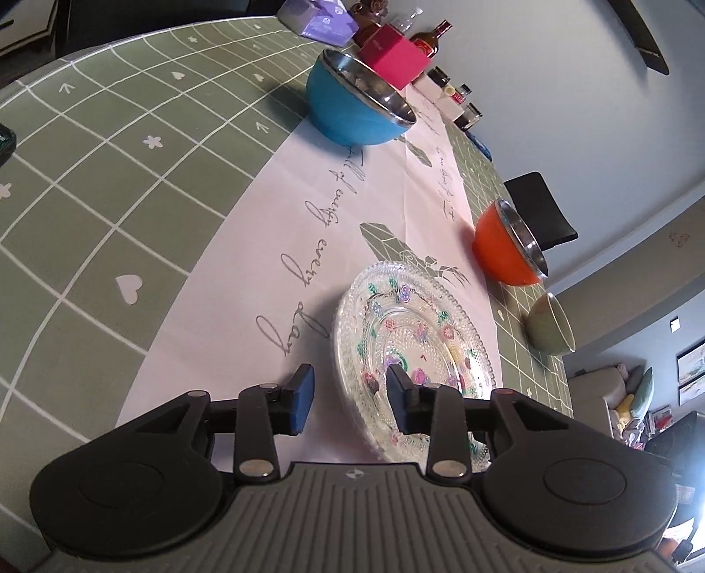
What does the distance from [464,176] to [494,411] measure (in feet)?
2.140

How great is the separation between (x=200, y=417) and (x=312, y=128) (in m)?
0.312

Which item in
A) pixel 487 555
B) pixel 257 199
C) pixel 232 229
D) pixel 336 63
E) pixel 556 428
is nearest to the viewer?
pixel 487 555

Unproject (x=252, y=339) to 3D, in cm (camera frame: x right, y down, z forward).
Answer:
(-5.2, 2.3, 16.1)

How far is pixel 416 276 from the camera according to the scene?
24.0 cm

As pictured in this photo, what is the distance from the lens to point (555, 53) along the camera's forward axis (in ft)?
2.516

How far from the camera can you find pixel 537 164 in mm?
1118

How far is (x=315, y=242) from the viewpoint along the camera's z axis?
22.9 cm

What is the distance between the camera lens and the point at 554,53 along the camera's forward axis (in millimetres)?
770

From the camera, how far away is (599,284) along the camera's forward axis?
2.228 meters

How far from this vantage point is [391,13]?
2.579ft

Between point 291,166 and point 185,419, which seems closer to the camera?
point 185,419

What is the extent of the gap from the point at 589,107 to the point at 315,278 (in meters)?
1.357

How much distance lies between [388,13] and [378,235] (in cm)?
101.4

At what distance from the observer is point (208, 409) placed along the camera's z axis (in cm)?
8.6

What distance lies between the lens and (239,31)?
0.339 metres

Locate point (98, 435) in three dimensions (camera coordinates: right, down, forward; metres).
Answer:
(-0.100, 0.056, 0.090)

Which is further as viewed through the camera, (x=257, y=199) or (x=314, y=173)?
(x=314, y=173)

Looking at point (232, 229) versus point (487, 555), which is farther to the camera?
point (232, 229)

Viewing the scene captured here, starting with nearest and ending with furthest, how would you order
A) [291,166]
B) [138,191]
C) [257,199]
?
[138,191] < [257,199] < [291,166]

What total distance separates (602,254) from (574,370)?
1.395 m

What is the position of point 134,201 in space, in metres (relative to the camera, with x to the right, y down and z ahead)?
(-0.121, -0.051, 0.147)

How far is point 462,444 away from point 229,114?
0.927 feet
